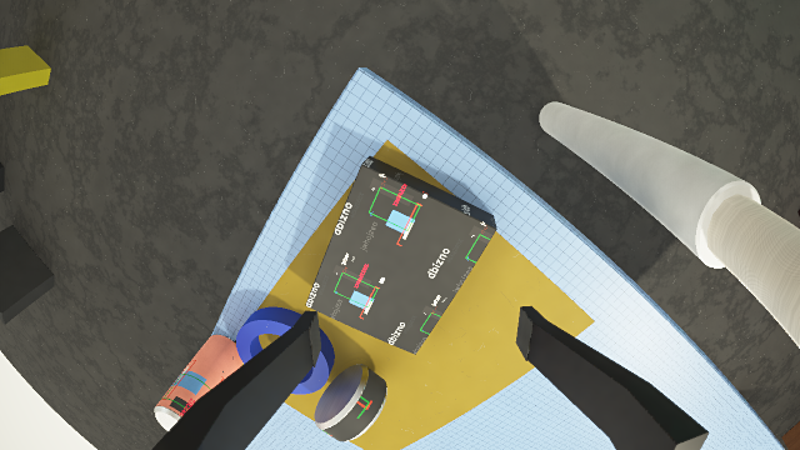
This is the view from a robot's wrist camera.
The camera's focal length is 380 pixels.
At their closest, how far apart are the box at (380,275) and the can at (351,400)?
1.8 inches
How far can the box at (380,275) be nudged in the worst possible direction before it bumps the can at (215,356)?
5.8 inches
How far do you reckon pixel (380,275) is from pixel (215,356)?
9.2 inches
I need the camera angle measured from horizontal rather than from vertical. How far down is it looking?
65 degrees
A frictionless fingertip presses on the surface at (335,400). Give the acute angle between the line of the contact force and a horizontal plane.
0 degrees
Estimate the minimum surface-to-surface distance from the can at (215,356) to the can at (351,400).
4.3 inches
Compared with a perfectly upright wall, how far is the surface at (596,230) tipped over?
90 degrees
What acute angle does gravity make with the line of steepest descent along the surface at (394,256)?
90 degrees
